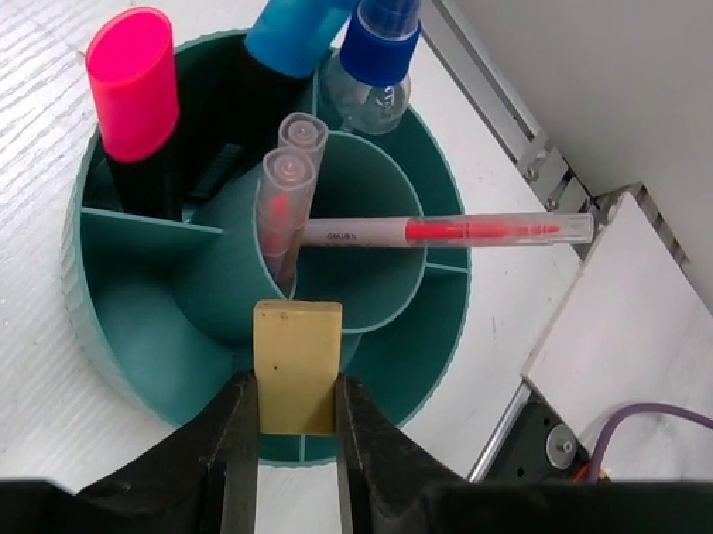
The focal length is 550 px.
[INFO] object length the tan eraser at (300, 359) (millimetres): 35
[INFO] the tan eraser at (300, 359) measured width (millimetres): 22
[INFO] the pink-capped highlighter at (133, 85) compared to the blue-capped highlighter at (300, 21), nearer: pink-capped highlighter
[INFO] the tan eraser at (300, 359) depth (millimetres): 140
